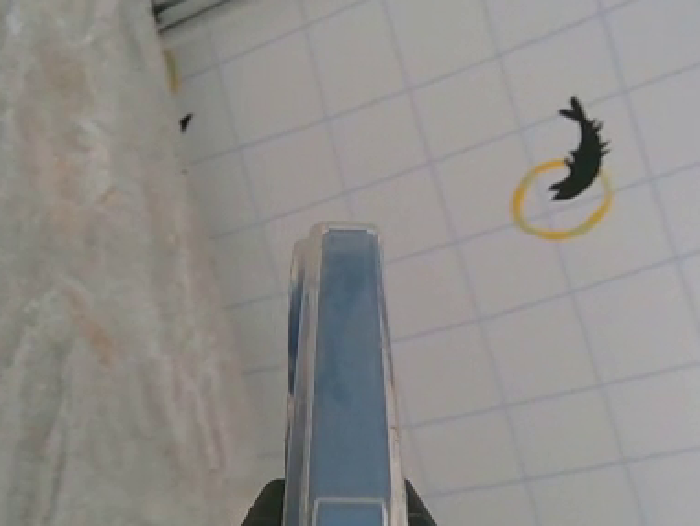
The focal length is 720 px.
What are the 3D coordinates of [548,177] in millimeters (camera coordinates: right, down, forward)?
(167, -72, 612)

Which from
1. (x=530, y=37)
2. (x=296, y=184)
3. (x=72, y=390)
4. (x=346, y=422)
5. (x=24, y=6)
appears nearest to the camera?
(x=346, y=422)

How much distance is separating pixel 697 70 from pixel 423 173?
232mm

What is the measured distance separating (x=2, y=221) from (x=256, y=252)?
308 millimetres

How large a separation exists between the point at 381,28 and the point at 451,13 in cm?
6.4

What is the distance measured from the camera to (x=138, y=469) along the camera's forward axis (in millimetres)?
457

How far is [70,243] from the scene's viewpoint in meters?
0.46

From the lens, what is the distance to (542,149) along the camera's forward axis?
24.15 inches

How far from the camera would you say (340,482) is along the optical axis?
0.245 feet

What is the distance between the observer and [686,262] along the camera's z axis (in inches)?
22.87

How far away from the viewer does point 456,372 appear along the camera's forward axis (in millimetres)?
637

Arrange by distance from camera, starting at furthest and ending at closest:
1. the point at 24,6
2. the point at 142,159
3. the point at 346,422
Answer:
1. the point at 142,159
2. the point at 24,6
3. the point at 346,422

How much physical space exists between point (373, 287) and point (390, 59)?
58.9 centimetres

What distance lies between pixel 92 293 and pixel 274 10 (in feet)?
1.17

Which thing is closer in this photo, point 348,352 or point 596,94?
point 348,352

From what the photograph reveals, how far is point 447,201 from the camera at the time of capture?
0.64 m

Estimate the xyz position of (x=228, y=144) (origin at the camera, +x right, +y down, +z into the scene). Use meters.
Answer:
(-0.119, -0.116, 0.702)

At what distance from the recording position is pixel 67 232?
1.494 feet

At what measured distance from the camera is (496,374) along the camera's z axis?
2.055ft

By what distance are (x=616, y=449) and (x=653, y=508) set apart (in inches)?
2.13

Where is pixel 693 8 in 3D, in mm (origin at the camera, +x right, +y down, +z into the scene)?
(272, -202, 577)

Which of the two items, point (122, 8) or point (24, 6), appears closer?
point (24, 6)
